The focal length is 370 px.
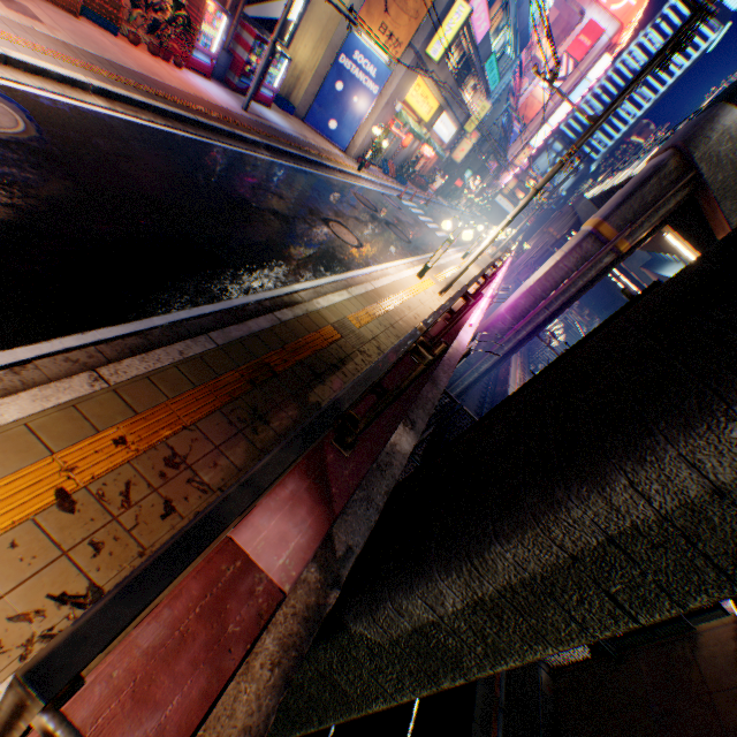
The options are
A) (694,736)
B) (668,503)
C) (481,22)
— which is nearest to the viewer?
(668,503)

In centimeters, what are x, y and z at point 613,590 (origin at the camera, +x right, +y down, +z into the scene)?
(203, 184, 305)

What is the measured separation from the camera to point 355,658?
465 cm

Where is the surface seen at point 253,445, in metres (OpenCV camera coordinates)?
(-1.22, 0.82, 3.93)

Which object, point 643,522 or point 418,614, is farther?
point 418,614

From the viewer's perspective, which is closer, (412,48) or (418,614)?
(418,614)

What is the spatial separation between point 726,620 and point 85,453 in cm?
1512

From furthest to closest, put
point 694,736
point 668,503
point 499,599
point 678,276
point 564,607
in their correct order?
point 694,736, point 678,276, point 499,599, point 564,607, point 668,503

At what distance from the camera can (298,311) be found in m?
6.33

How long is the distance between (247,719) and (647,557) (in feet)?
10.00

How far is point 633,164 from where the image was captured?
26.8 m

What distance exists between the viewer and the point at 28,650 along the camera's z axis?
208 centimetres

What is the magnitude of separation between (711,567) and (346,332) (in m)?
5.53

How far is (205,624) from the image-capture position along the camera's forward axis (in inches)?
70.8

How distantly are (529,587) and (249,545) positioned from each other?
2636 mm

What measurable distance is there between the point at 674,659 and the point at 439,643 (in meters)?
11.1

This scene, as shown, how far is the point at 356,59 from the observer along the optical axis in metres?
17.8

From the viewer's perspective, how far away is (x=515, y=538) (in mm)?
3254

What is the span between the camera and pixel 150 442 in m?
3.26

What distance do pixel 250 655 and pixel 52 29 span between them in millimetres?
12252

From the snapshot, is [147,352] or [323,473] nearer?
[323,473]

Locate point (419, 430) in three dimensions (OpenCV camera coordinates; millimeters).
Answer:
(791, 952, 5691)

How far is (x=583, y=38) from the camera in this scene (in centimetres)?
5091
